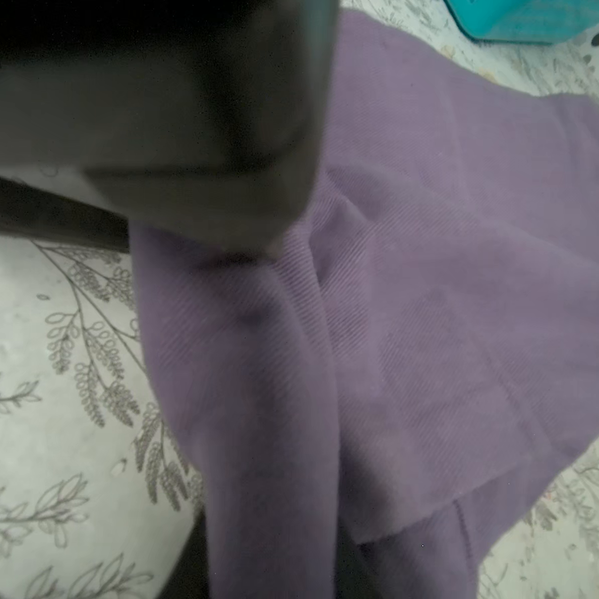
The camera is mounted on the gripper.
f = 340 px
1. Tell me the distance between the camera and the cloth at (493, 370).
Maybe 0.144 m.
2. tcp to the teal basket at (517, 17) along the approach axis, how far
Something like 0.255 m.
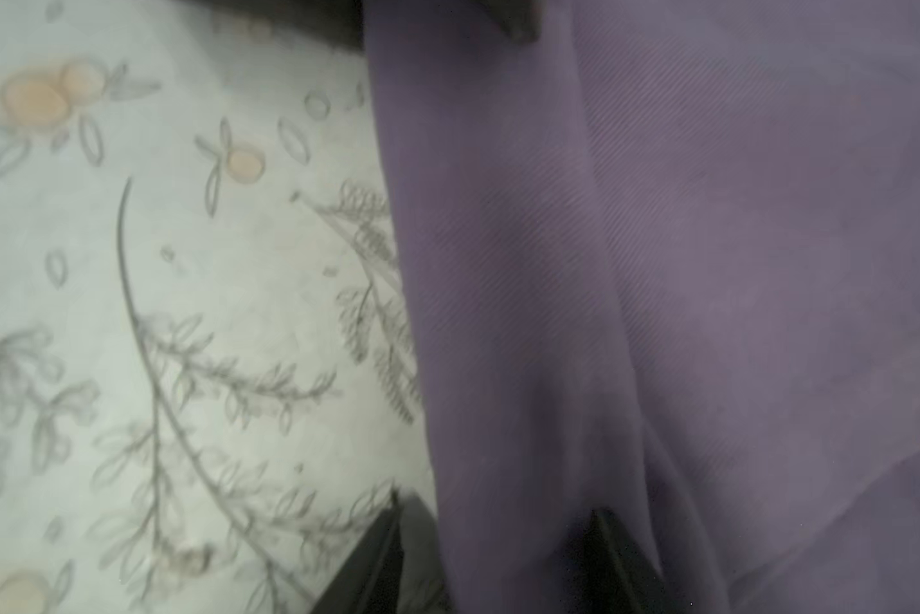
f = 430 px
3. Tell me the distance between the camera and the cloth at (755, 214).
Maybe 0.113 m.
